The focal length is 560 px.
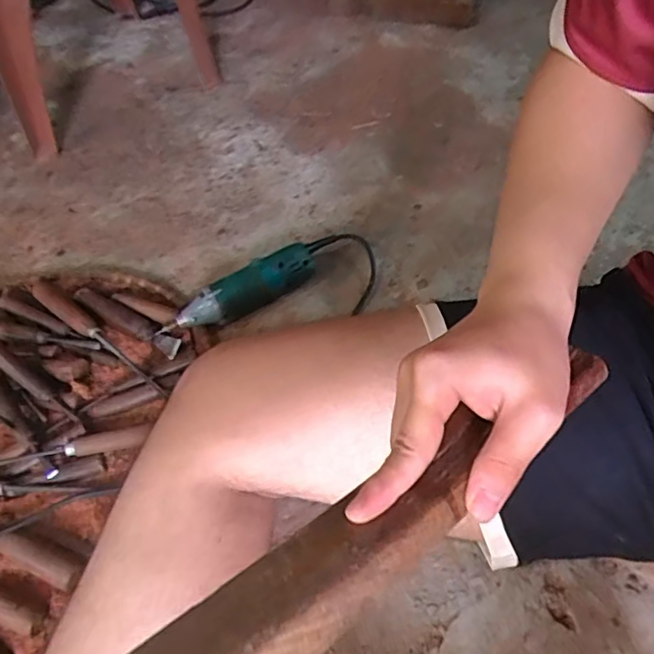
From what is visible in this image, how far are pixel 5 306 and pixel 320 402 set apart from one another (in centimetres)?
46.3

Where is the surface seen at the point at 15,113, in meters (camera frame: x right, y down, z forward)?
(-0.469, -0.321, 0.840)

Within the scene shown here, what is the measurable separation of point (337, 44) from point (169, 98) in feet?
1.067

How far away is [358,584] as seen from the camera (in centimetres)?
24.2

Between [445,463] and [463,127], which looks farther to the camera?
[463,127]

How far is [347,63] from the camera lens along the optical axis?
102.1 centimetres

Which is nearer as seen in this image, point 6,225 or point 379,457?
point 379,457

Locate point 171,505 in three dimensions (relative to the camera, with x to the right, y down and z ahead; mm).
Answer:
(-119, 137, 428)

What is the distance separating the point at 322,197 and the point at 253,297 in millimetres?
225

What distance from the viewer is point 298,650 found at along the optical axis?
0.749 ft

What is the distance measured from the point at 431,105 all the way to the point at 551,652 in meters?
0.798

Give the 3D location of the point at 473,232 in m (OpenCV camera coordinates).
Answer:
(0.198, -0.127, 0.753)

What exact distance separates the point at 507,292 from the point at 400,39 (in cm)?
90.1

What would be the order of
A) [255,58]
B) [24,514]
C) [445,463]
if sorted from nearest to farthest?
[445,463]
[24,514]
[255,58]

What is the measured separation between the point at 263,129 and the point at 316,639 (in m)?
0.826

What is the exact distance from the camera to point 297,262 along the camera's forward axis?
70.3cm

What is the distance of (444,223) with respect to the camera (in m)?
0.774

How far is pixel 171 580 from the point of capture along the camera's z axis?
41.0cm

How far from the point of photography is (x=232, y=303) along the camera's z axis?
67.8 cm

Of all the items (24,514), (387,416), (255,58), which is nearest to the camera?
(387,416)

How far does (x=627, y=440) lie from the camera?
387 mm

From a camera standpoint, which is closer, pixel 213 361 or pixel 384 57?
pixel 213 361

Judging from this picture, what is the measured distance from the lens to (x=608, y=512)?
393 millimetres
